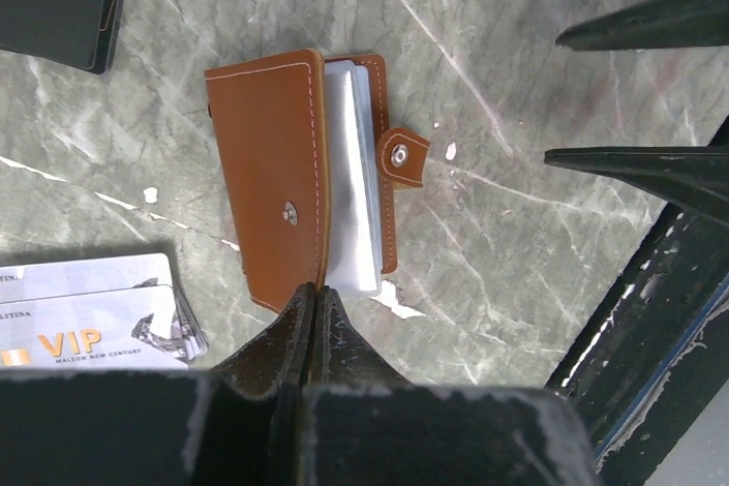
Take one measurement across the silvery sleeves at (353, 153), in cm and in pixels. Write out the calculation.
True span ≈ 9.1 cm
Edge pixels: (353, 63), (354, 295)
Apparent span = sqrt((354 - 353)^2 + (295 - 63)^2) = 232 px
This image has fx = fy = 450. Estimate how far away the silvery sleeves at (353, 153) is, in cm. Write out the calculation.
Distance from the camera = focal length * true span / apparent span = 450 * 9.1 / 232 = 17.7 cm
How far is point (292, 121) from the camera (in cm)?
14.1
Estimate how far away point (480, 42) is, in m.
0.203
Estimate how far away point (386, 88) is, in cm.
19.7
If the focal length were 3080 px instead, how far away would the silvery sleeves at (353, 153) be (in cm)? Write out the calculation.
Distance from the camera = focal length * true span / apparent span = 3080 * 9.1 / 232 = 120.8 cm
